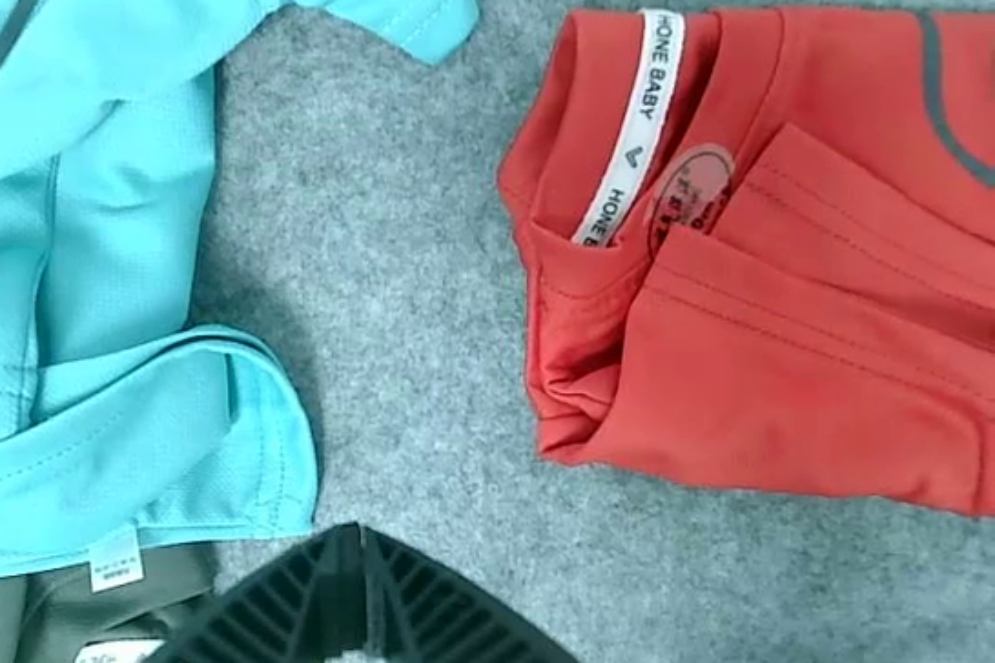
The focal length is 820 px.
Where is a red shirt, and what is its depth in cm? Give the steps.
Location: (815, 336)
Endpoints: (746, 10), (746, 489)
Span in the image = 489 - 10 = 479 px
True span ≈ 13.0 cm
Distance = focal length × true span / span in the image = 820 × 13.0 / 479 = 22.3 cm
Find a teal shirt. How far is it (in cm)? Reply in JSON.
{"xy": [11, 244], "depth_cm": 21.9}
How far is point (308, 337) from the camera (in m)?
0.250
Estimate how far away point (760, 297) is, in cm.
23.3
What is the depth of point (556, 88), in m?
0.221
